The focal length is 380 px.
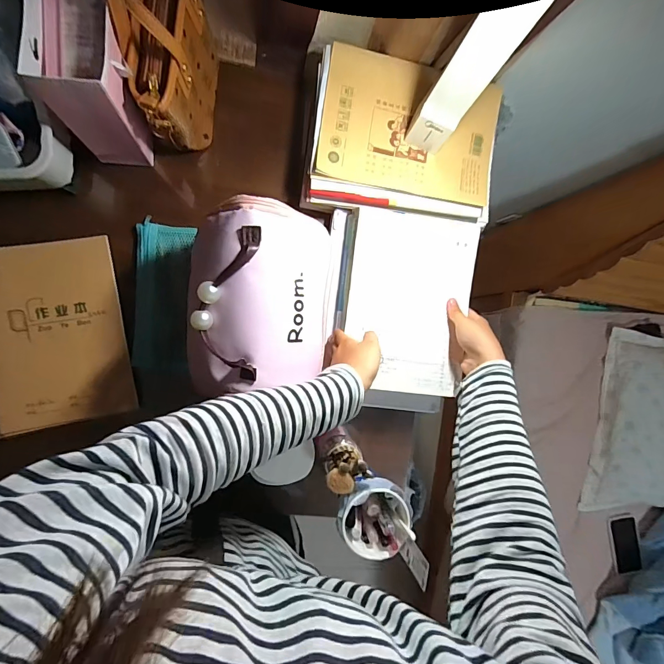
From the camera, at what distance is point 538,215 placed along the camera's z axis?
100.5 centimetres

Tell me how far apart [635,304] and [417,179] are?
79.0 centimetres

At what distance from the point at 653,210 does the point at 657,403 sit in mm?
531

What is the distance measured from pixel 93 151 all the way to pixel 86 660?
1.930 ft

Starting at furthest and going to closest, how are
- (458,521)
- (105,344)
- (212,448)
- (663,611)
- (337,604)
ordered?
(663,611) > (105,344) > (458,521) > (212,448) > (337,604)

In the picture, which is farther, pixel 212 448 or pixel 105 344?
pixel 105 344

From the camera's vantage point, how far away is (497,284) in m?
1.115

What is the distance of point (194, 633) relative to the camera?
18.3 cm

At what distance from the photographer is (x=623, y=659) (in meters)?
1.062

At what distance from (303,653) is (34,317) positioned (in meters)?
0.561

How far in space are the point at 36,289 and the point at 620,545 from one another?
59.10 inches

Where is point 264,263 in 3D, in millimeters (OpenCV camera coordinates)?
(-74, -75, 414)

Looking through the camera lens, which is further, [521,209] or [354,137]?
[521,209]

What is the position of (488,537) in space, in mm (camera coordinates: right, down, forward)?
(154, 202, 370)

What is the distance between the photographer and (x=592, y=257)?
0.851m

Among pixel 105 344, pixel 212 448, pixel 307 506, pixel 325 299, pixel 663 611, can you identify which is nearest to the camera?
pixel 212 448

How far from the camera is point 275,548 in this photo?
49.7cm

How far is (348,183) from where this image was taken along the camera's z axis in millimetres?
540

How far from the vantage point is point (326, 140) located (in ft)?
1.728

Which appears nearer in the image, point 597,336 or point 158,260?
point 158,260

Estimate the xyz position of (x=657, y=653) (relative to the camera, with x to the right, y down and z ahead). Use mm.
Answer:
(868, 858, 1002)

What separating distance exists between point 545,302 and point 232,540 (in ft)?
3.168

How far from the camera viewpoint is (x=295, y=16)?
54.8 centimetres
